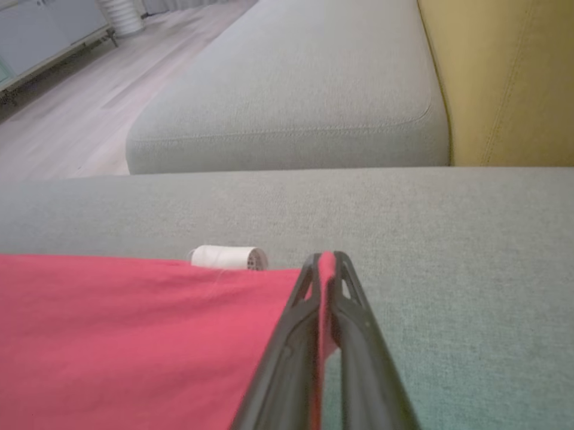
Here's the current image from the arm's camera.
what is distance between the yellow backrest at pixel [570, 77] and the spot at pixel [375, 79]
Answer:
~0.268 meters
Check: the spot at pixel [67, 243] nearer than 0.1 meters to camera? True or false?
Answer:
False
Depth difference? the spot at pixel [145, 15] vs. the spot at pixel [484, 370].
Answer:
The gap is 3.402 meters.
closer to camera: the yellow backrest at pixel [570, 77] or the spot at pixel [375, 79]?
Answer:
The yellow backrest at pixel [570, 77] is the nearer one.
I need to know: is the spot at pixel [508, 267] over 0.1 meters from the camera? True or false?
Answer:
True
